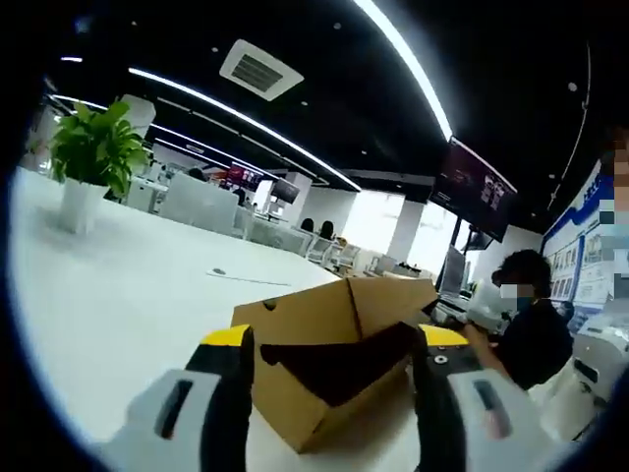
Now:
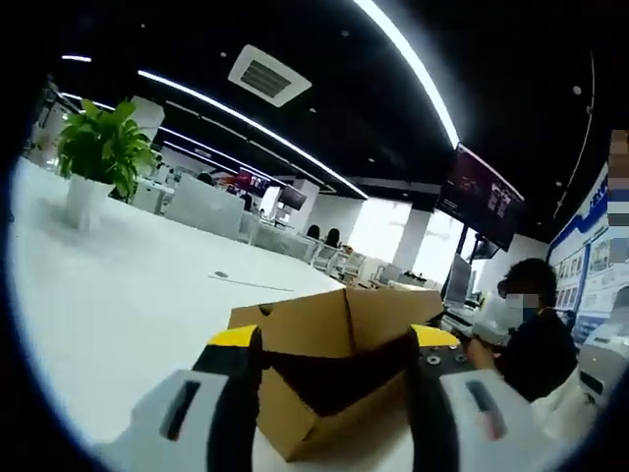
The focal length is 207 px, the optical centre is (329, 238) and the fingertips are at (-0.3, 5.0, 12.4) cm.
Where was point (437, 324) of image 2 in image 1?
[433, 311]
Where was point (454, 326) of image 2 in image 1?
[449, 313]
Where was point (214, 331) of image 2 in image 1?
[207, 331]
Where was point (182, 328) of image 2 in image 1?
[183, 328]
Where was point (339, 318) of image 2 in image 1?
[344, 308]
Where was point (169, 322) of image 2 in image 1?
[170, 322]
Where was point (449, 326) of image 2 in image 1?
[444, 314]
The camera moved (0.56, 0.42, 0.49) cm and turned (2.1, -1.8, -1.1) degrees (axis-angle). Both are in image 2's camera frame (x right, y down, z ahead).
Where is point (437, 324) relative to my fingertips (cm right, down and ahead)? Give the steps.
Match in image 1: (433, 311)
Lens distortion: too large to triangulate
Depth by eye ≈ 28.2 cm
Right of the camera ≈ 17.5 cm
Down from the camera ≈ 13.8 cm
From the fingertips = (right, down, depth) − fingertips = (17.5, 13.8, 28.2) − (-0.3, 5.0, 12.4) = (17.8, 8.8, 15.8) cm
Between the fingers? no
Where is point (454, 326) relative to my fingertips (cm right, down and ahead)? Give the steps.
Match in image 1: (449, 313)
Lens distortion: too large to triangulate
Depth by eye ≈ 26.8 cm
Right of the camera ≈ 20.1 cm
Down from the camera ≈ 14.3 cm
From the fingertips = (right, down, depth) − fingertips = (20.1, 14.3, 26.8) − (-0.3, 5.0, 12.4) = (20.4, 9.3, 14.4) cm
Between the fingers? no
